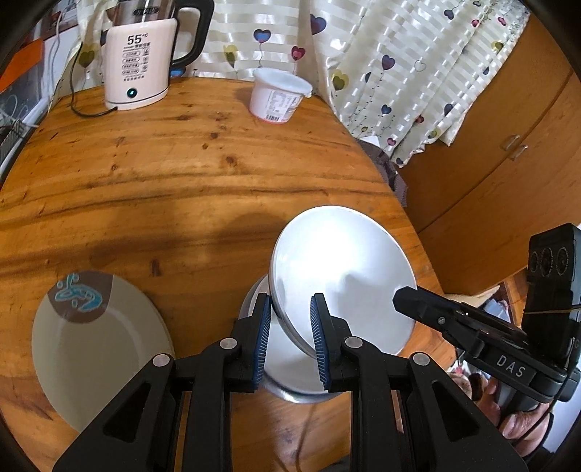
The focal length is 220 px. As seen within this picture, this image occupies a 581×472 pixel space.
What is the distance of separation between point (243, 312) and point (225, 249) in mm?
87

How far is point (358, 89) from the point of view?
57.9 cm

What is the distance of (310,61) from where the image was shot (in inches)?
19.00

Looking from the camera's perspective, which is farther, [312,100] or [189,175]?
[312,100]

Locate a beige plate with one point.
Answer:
(98, 348)

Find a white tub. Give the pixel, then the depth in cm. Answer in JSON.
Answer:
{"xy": [278, 96], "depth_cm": 33.4}

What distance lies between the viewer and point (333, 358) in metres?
0.072

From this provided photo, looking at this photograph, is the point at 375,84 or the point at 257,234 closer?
the point at 257,234

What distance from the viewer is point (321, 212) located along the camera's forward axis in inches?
6.02

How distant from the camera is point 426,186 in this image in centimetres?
88.8

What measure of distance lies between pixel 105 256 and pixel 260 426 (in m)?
0.230

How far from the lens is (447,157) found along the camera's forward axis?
0.759 metres

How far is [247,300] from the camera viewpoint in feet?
0.574

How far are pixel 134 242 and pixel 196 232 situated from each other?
0.235 feet

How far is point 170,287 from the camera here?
0.193 metres

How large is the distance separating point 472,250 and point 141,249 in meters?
1.095

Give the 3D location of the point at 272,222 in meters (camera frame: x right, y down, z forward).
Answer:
(-0.020, -0.025, 0.274)

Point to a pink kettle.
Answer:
(138, 62)

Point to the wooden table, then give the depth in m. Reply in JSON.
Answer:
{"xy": [181, 188], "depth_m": 0.249}

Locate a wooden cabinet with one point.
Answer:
(509,145)

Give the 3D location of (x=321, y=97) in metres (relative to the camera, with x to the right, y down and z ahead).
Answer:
(0.100, -0.443, 0.567)

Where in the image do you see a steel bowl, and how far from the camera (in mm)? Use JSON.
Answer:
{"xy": [290, 381], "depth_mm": 148}

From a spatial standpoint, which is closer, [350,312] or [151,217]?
[350,312]
